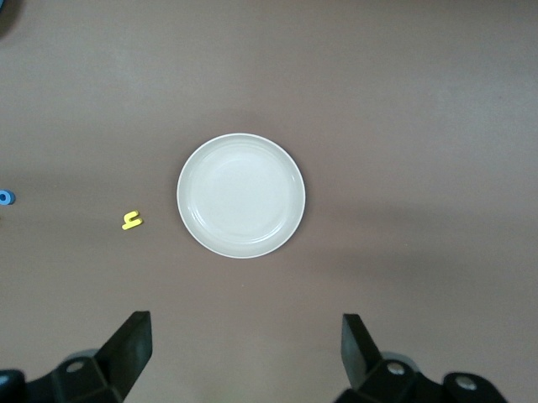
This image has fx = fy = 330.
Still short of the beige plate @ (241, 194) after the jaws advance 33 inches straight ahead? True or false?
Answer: false
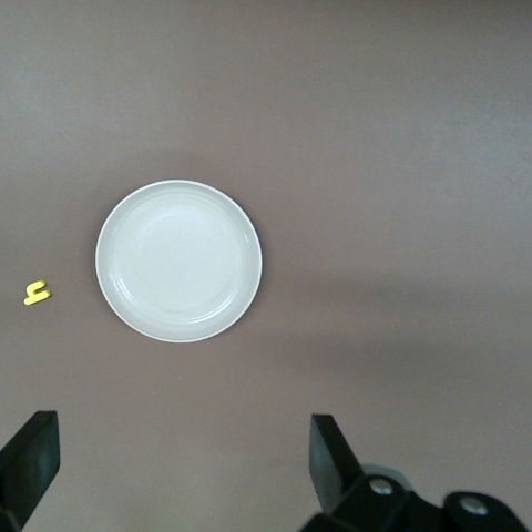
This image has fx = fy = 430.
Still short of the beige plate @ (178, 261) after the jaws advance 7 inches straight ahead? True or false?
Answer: true
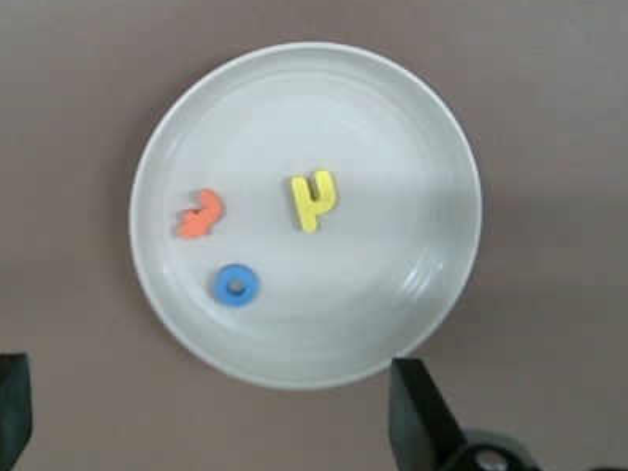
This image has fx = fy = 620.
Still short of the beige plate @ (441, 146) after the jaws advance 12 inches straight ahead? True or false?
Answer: false
